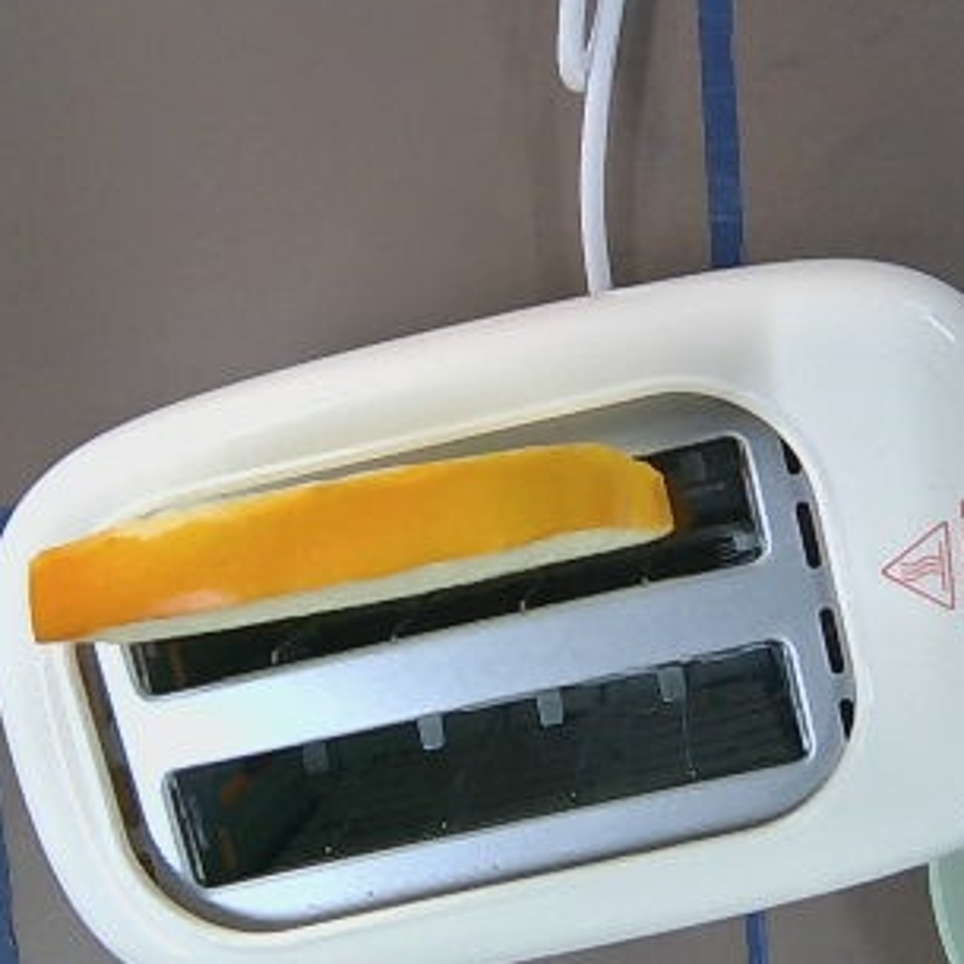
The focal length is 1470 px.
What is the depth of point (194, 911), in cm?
30.5
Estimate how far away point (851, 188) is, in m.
0.43
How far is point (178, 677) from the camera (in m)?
0.30
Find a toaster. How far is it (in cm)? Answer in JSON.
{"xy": [804, 693], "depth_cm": 29.5}
